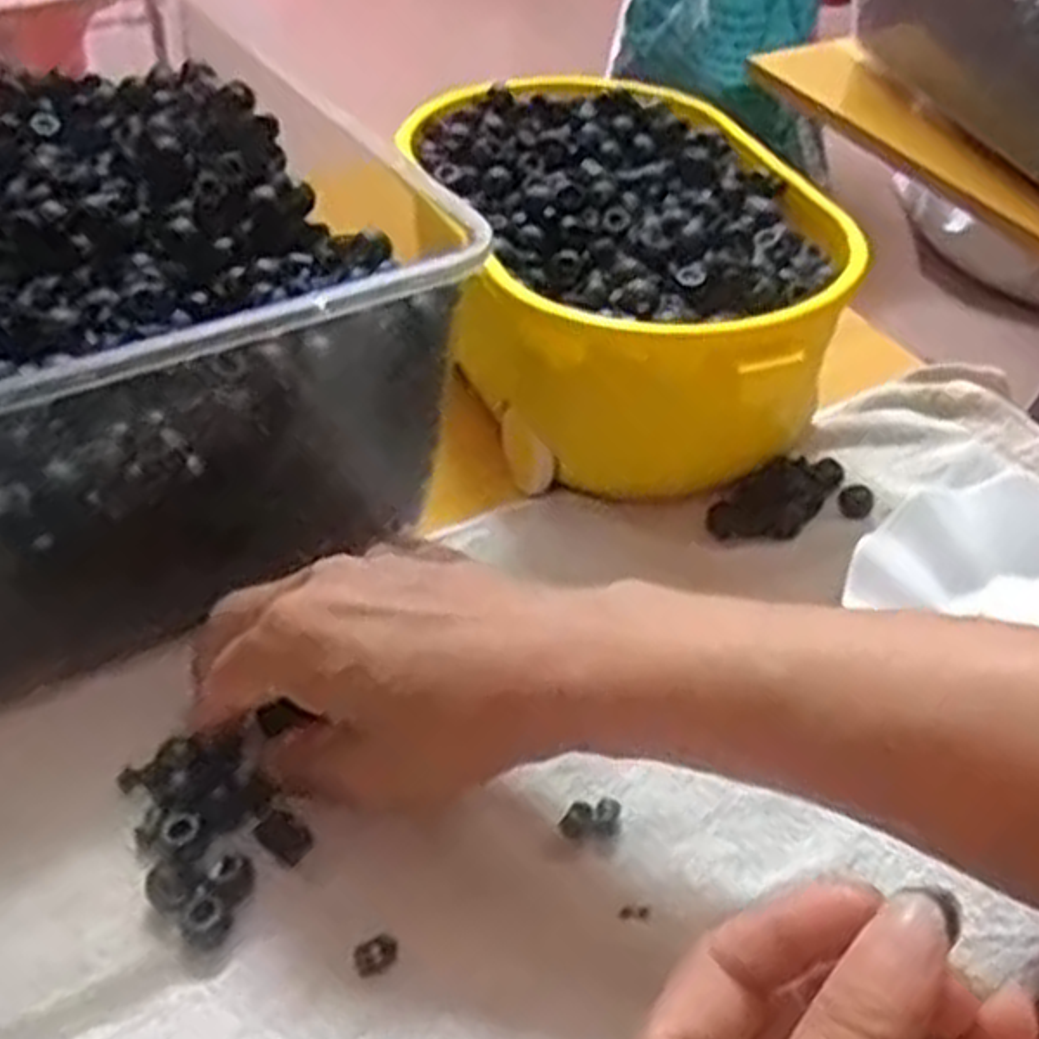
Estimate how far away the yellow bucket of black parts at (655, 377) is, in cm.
59.6
